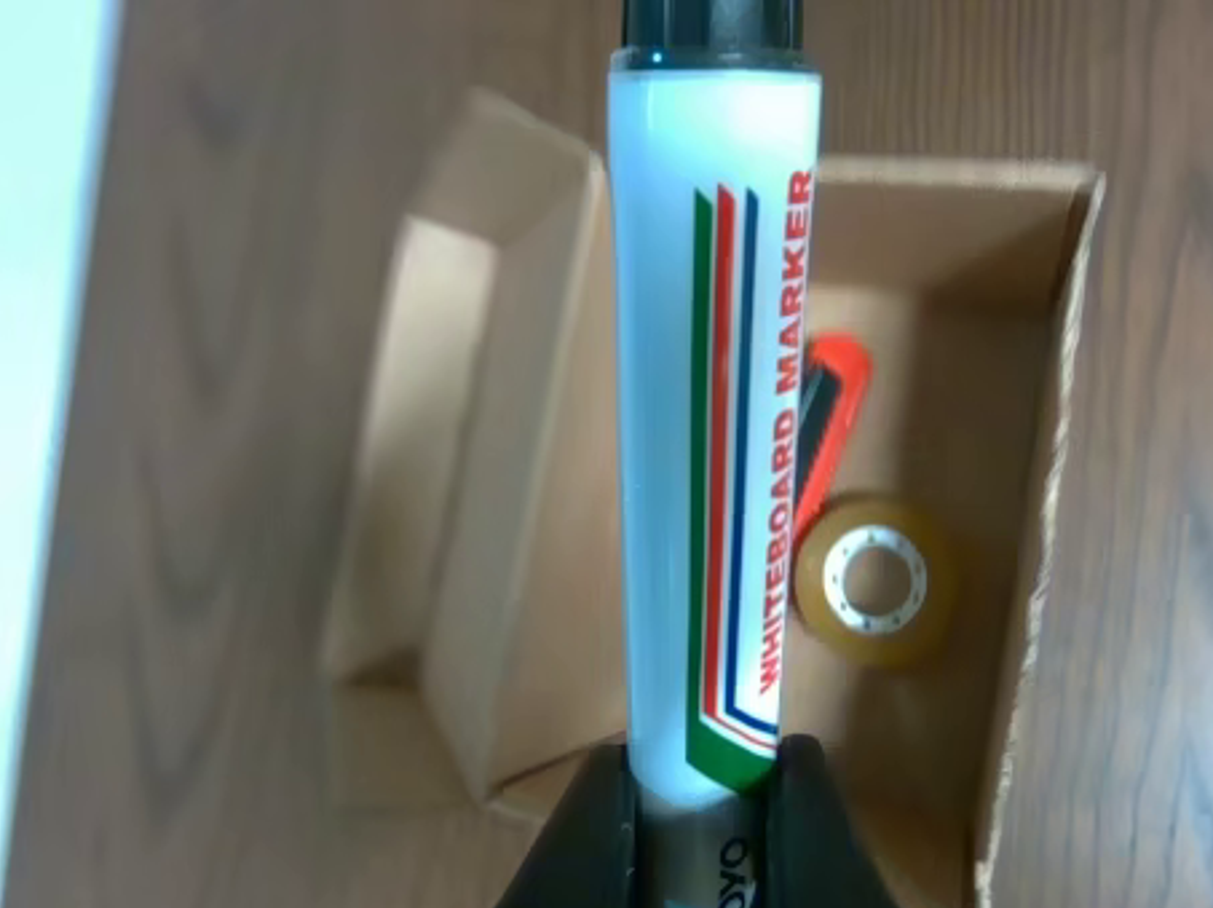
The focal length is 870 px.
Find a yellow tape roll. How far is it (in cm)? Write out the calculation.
Position in the image: (884, 638)
Opposite edges: (876, 499), (876, 665)
Span in the image = 665 - 499 = 166 px
Actual span: about 5.8 cm
Distance = focal length * actual span / span in the image = 870 * 5.8 / 166 = 30.4 cm
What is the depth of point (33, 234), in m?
0.45
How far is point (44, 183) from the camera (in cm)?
45.1
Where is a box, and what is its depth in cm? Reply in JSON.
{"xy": [951, 239], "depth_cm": 25.7}
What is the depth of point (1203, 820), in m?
0.27
